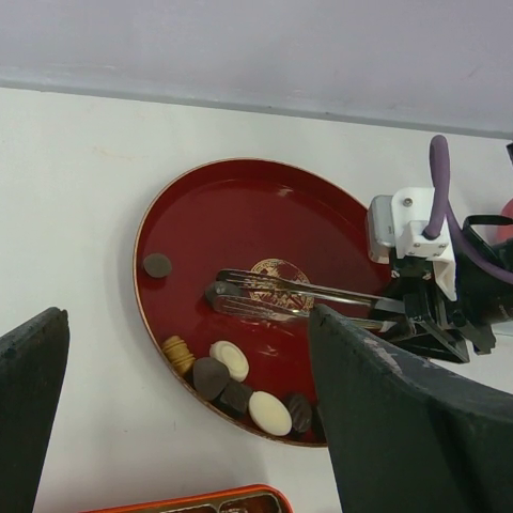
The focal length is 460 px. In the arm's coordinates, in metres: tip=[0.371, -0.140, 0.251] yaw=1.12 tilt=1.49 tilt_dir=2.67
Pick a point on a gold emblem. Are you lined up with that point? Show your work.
Gold emblem: at (278, 267)
Where the gripper would land if lowered straight down: (108, 460)
Error right in the picture ≈ 0.154 m
Error up in the picture ≈ 0.188 m
Picture right, in the arm's axes = (cos(yaw), sin(yaw)) = (cos(1.12), sin(1.12)) = (0.436, 0.900)
Picture up, in the arm's axes = (-sin(yaw), cos(yaw)) = (-0.900, 0.436)
Move = error right · picture right + error up · picture up = 0.154 · (0.436, 0.900) + 0.188 · (-0.900, 0.436) = (-0.102, 0.221) m
Target = tip + move = (0.371, -0.140) + (-0.102, 0.221) = (0.269, 0.081) m
Distance to move = √((-0.102)² + 0.221²) = 0.243 m
Lined up (within 0.02 m)? 0.243 ≥ 0.02, so no
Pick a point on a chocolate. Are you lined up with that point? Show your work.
Chocolate: at (210, 371)
Where the gripper would land if lowered straight down: (108, 460)
Error right in the picture ≈ 0.072 m
Error up in the picture ≈ 0.066 m
Picture right, in the arm's axes = (cos(yaw), sin(yaw)) = (cos(1.12), sin(1.12)) = (0.436, 0.900)
Picture up, in the arm's axes = (-sin(yaw), cos(yaw)) = (-0.900, 0.436)
Move = error right · picture right + error up · picture up = 0.072 · (0.436, 0.900) + 0.066 · (-0.900, 0.436) = (-0.028, 0.094) m
Target = tip + move = (0.371, -0.140) + (-0.028, 0.094) = (0.343, -0.046) m
Distance to move = √((-0.028)² + 0.094²) = 0.098 m
Lined up (within 0.02 m)? 0.098 ≥ 0.02, so no
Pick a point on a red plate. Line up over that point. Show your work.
Red plate: at (247, 214)
Where the gripper would land if lowered straight down: (108, 460)
Error right in the picture ≈ 0.123 m
Error up in the picture ≈ 0.248 m
Picture right, in the arm's axes = (cos(yaw), sin(yaw)) = (cos(1.12), sin(1.12)) = (0.436, 0.900)
Picture up, in the arm's axes = (-sin(yaw), cos(yaw)) = (-0.900, 0.436)
Move = error right · picture right + error up · picture up = 0.123 · (0.436, 0.900) + 0.248 · (-0.900, 0.436) = (-0.170, 0.219) m
Target = tip + move = (0.371, -0.140) + (-0.170, 0.219) = (0.201, 0.079) m
Distance to move = √((-0.170)² + 0.219²) = 0.277 m
Lined up before the move (within 0.02 m)? 0.277 ≥ 0.02, so no
